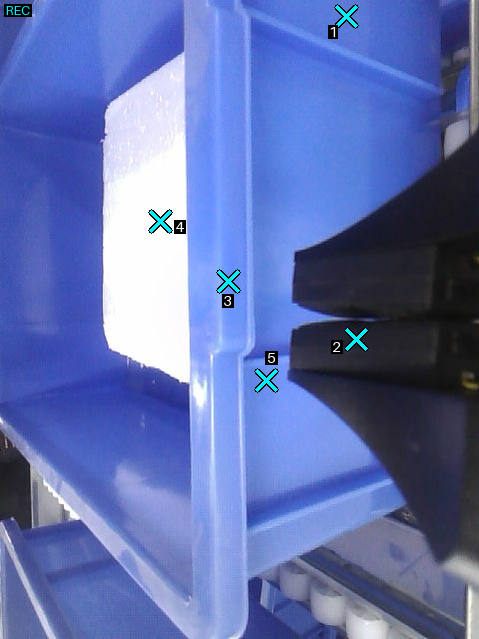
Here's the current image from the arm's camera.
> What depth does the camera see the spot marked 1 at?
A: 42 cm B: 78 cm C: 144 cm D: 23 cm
D
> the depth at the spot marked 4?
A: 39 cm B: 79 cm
A
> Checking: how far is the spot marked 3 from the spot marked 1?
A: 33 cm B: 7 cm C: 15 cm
C
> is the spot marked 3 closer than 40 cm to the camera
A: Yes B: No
A
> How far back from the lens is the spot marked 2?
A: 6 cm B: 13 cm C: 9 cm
C
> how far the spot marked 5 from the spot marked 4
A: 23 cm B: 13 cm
A
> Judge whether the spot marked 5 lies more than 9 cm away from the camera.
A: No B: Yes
B
